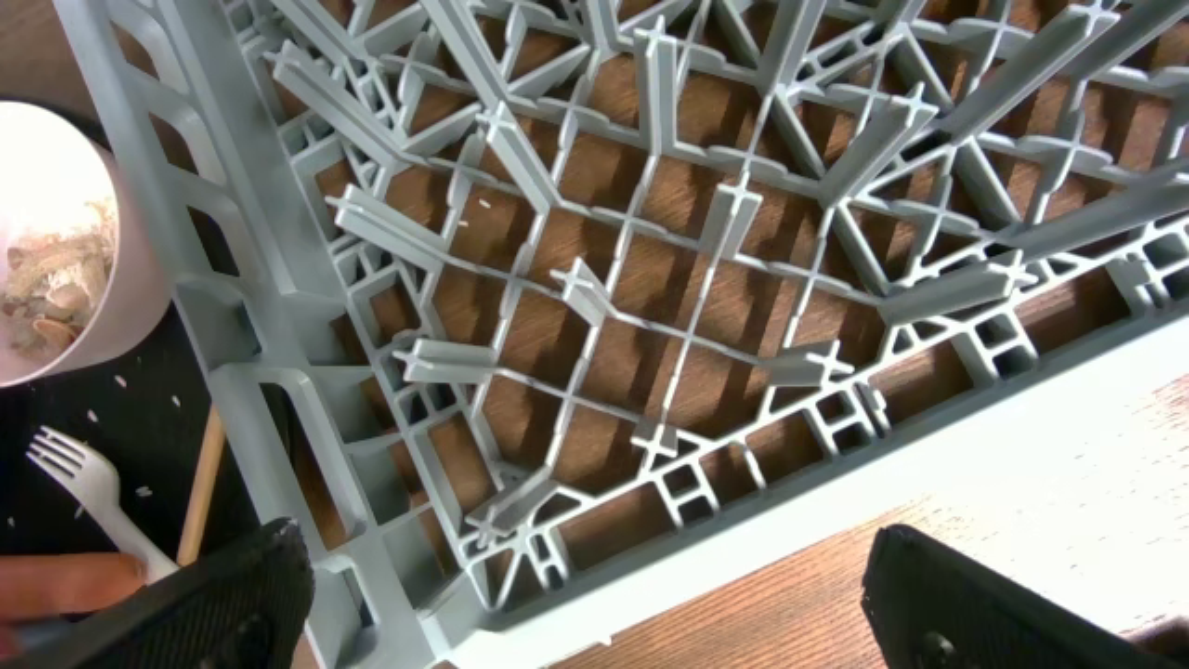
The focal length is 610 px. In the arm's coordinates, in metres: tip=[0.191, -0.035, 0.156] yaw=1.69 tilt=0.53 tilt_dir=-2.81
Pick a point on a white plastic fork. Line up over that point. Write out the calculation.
White plastic fork: pixel (60, 454)
Going straight down, the gripper lands at: (638, 446)
Gap right in the picture: about -0.282 m
Gap up in the picture: about -0.010 m
Picture right, in the arm's axes = (cos(yaw), sin(yaw)) = (cos(1.69), sin(1.69)) = (-0.119, 0.993)
Picture up, in the arm's axes = (-sin(yaw), cos(yaw)) = (-0.993, -0.119)
Move = gap right * picture right + gap up * picture up = -0.282 * (-0.119, 0.993) + (-0.010) * (-0.993, -0.119) = (0.043, -0.279) m
Goal = tip + move = (0.191, -0.035) + (0.043, -0.279) = (0.234, -0.314) m
Length of the move = sqrt(0.043^2 + (-0.279)^2) = 0.282 m
Lined up to begin with (within 0.02 m)? 0.282 >= 0.02, so no
